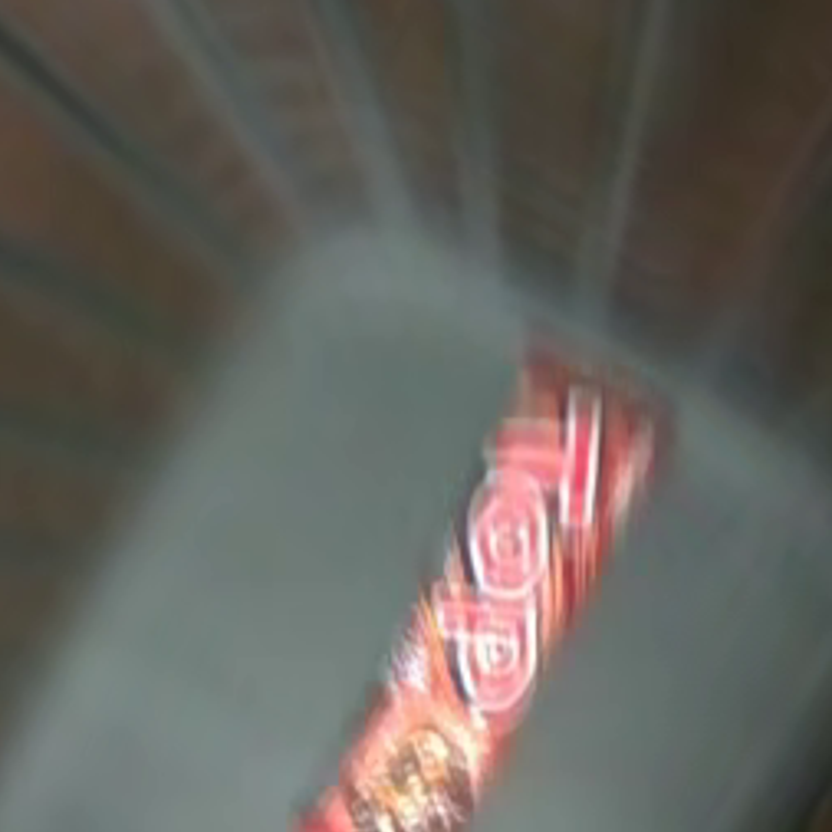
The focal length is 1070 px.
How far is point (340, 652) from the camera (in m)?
0.352
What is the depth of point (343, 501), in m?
0.354
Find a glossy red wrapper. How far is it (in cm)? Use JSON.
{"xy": [570, 448], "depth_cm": 33.9}
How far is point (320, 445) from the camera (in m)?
0.356
